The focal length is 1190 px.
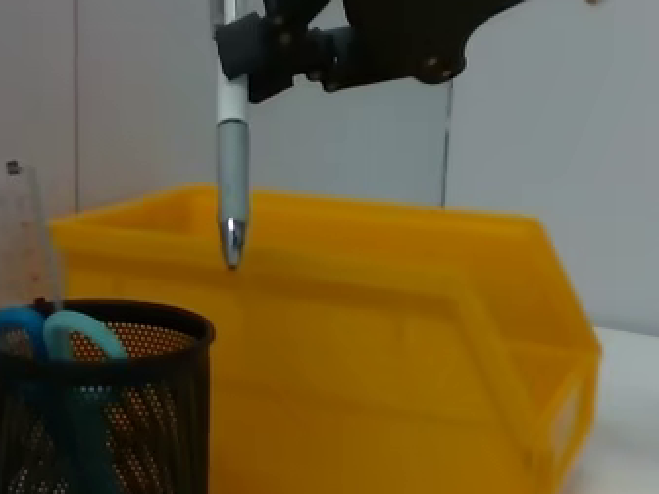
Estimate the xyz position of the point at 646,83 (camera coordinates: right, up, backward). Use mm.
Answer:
(215, 111, -838)

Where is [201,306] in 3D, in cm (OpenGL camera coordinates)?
(-5.2, -2.4, -48.5)

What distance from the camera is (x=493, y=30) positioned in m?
0.880

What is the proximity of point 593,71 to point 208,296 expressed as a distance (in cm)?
46.0

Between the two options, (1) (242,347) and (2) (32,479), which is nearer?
(2) (32,479)

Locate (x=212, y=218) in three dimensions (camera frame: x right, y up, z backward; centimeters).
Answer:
(-6.0, 1.5, -61.6)

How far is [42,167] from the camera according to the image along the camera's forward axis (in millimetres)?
542

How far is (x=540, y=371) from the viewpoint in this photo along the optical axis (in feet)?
1.824

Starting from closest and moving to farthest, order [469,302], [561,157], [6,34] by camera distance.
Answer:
[469,302]
[6,34]
[561,157]

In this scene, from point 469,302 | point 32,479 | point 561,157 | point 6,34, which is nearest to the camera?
point 32,479

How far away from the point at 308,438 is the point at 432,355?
66 millimetres

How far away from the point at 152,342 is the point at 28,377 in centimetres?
7.6

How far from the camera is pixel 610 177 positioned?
85.8cm

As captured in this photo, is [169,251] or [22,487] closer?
[22,487]

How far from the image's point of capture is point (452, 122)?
0.907 m

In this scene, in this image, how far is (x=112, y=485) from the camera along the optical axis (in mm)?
378

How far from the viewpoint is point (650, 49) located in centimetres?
83.4

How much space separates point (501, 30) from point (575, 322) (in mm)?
372

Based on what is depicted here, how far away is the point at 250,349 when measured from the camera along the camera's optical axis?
1.579ft

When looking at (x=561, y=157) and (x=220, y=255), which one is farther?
(x=561, y=157)

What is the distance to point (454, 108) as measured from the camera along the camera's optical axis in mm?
906

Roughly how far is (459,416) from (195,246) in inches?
4.87

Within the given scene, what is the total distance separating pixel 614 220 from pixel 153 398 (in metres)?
0.553
